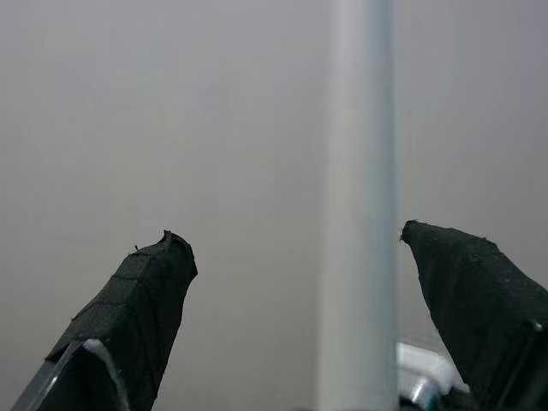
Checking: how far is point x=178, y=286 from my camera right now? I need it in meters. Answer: 0.093 m
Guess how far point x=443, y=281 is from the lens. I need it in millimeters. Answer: 85 mm
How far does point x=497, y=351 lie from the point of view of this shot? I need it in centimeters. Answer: 6.8 cm
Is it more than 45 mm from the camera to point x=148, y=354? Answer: yes
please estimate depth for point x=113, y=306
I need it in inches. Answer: 2.6 in
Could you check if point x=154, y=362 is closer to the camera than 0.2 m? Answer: yes
